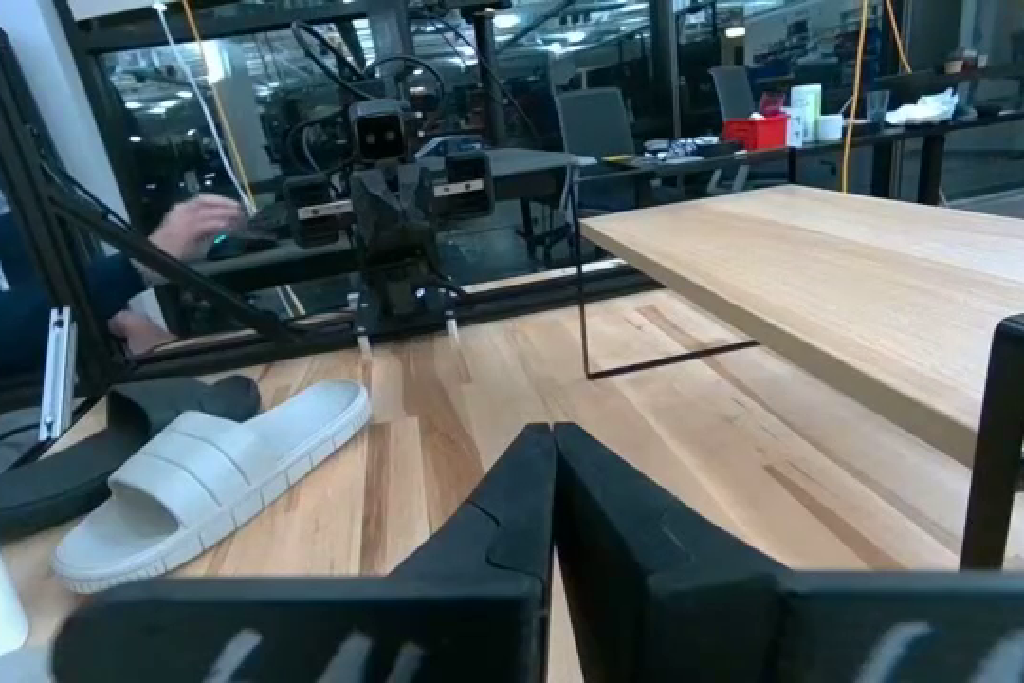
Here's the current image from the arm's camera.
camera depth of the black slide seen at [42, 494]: 0.456 m
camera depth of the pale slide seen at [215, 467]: 0.412 m
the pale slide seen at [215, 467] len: 0.249 m
